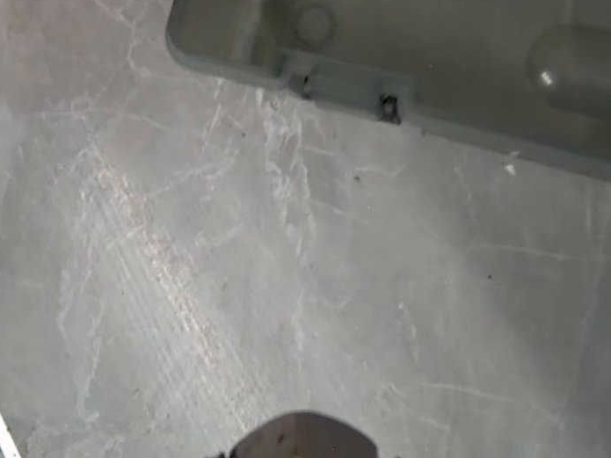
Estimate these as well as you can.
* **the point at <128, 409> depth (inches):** 9
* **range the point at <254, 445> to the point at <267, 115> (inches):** 5
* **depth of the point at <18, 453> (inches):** 9
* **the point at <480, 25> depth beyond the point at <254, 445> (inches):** 4
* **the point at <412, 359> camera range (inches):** 8
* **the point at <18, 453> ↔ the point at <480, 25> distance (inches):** 9
